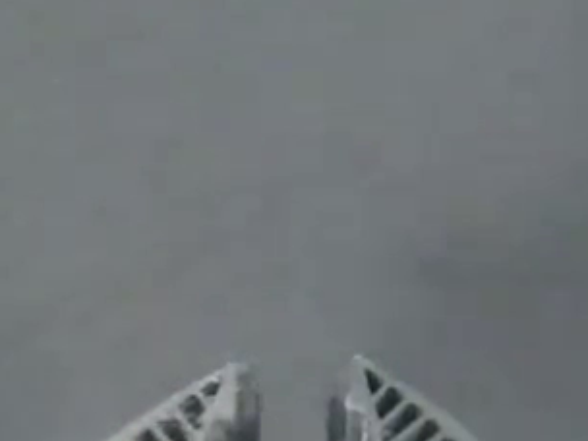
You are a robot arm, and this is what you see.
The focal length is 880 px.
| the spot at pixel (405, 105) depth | 23.6 centimeters |
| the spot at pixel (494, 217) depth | 22.1 centimeters |
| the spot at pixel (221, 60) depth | 24.7 centimeters |
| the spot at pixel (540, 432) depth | 20.1 centimeters |
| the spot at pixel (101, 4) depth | 25.8 centimeters |
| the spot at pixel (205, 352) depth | 21.7 centimeters |
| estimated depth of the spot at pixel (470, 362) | 20.9 centimeters |
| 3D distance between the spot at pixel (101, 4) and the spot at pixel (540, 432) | 16.8 centimeters |
